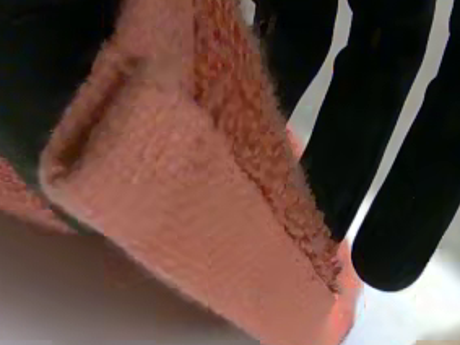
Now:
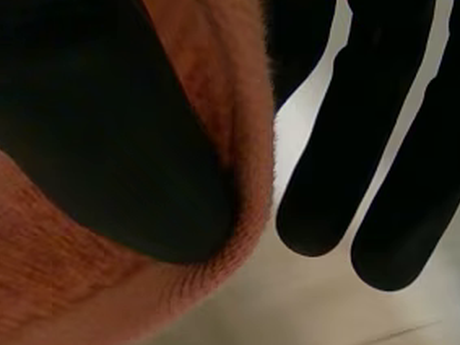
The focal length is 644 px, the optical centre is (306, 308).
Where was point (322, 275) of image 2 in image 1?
out of view
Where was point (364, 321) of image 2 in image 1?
out of view
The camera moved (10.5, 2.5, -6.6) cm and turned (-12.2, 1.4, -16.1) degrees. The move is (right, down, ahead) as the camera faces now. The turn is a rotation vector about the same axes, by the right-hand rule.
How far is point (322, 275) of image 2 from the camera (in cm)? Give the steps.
Match in image 1: out of view, so can't triangulate
Depth by eye ≈ 37.4 cm
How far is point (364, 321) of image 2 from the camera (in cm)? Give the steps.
Match in image 1: out of view, so can't triangulate
Depth by eye ≈ 38.3 cm
